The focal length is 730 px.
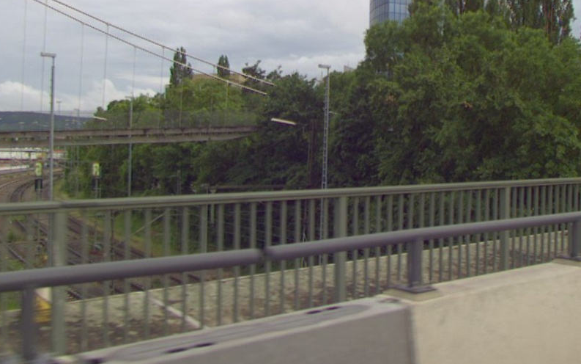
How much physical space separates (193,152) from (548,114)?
47026mm

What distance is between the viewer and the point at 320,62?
43750 millimetres

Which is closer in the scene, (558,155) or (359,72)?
(558,155)

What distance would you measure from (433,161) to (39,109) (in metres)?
24.7

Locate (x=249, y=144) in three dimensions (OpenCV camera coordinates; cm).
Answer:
(-324, -284, 5779)

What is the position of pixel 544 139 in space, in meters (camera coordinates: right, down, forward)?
(10.47, -1.72, 29.97)

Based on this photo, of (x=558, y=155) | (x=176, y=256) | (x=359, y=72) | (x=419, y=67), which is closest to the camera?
(x=558, y=155)

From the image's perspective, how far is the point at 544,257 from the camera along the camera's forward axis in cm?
735

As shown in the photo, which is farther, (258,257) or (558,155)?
(258,257)

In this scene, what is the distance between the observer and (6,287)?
1908 inches

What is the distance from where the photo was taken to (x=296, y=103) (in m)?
49.6

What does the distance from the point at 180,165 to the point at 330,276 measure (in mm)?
26320

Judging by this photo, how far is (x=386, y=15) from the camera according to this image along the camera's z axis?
44.3 metres

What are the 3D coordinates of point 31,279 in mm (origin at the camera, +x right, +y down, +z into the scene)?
(-18395, 6578, 52020)

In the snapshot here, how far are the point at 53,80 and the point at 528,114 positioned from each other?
2404 cm

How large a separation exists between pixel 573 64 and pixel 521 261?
89.6ft

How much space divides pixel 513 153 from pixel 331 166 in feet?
55.5

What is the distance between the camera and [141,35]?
47.9 m

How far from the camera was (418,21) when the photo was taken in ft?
142

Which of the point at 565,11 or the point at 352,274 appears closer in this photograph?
the point at 352,274

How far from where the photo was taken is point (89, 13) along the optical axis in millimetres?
45826

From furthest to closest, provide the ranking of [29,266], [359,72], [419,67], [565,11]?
[565,11]
[29,266]
[359,72]
[419,67]

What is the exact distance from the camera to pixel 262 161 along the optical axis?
187 ft
